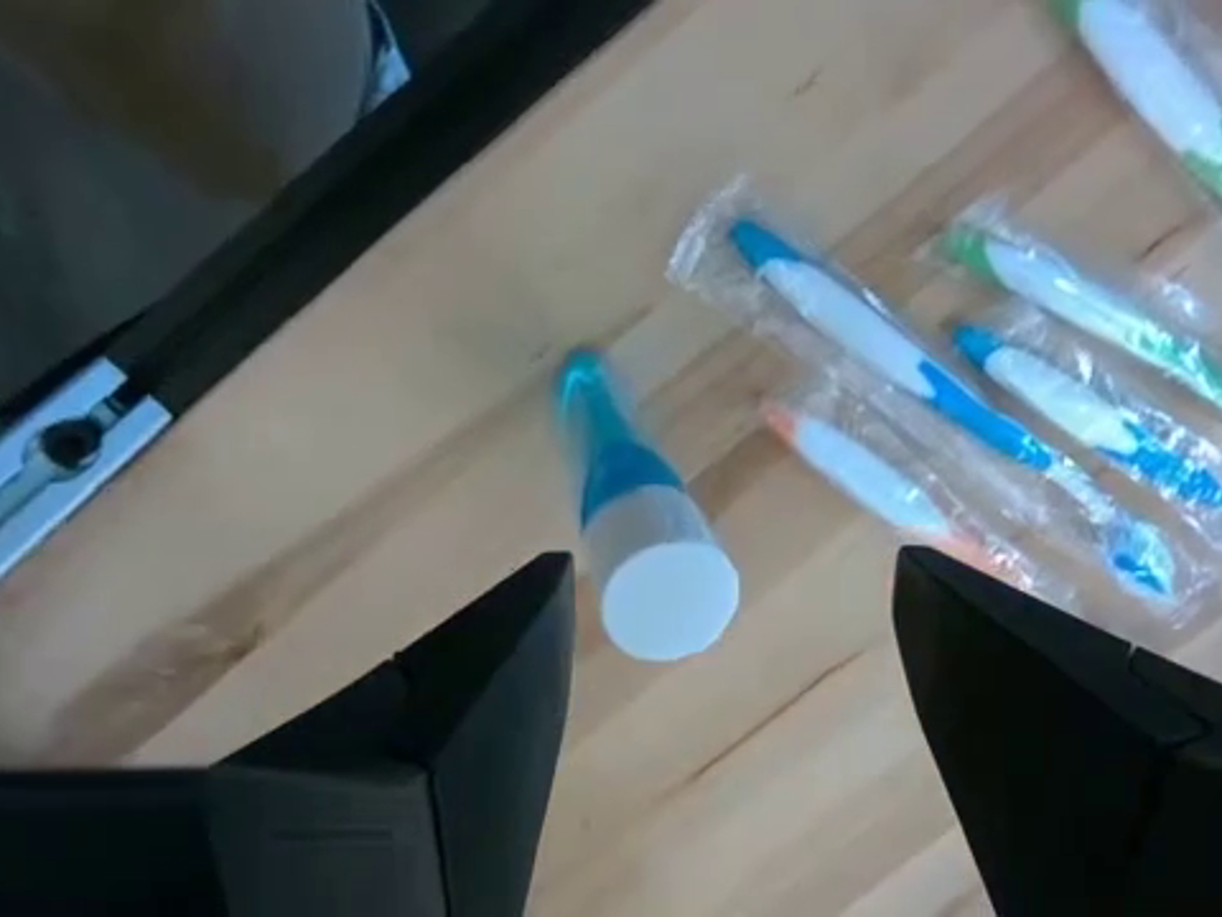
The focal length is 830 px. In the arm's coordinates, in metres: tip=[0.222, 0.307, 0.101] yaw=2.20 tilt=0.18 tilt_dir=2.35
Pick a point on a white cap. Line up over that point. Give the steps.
White cap: pixel (637, 551)
Spot straight below the gripper: (719, 530)
Offset right in the image ≈ -0.013 m
Offset up in the image ≈ -0.001 m
Image right, in the arm's axes = (cos(yaw), sin(yaw)) = (cos(2.20), sin(2.20)) = (-0.589, 0.808)
Image up, in the arm's axes = (-sin(yaw), cos(yaw)) = (-0.808, -0.589)
Move = offset right × image right + offset up × image up = -0.013 × (-0.589, 0.808) + (-0.001) × (-0.808, -0.589) = (0.008, -0.010) m
Goal = tip + move = (0.222, 0.307) + (0.008, -0.010) = (0.230, 0.297) m
Length of the move = √(0.008² + (-0.010)²) = 0.013 m
Lined up before moving (within 0.02 m)? 0.013 < 0.02, so yes
